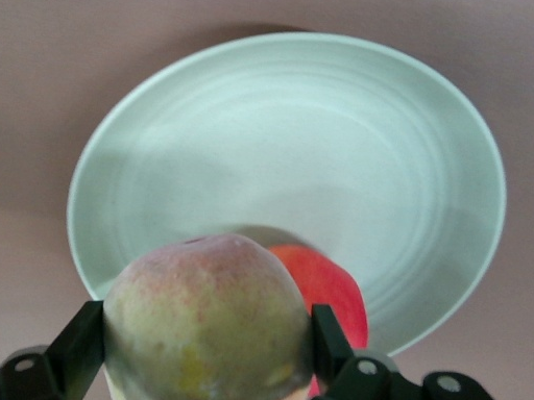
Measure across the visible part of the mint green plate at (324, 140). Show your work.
Real span ~ 20.8 cm
Opposite edges: (88, 142), (503, 221)
Apparent span = sqrt((503 - 88)**2 + (221 - 142)**2) = 422 px
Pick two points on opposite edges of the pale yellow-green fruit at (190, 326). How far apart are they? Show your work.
Real span ~ 7.2 cm
Opposite edges: (104, 326), (310, 326)
Apparent span = 310 - 104 = 206 px
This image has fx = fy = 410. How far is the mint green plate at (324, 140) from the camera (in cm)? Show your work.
Distance = focal length * real span / apparent span = 410 * 20.8 / 422 = 20.2 cm
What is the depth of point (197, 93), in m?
0.193
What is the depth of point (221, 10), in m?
0.181
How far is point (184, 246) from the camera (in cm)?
15.7
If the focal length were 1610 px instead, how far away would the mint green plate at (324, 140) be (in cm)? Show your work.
Distance = focal length * real span / apparent span = 1610 * 20.8 / 422 = 79.4 cm
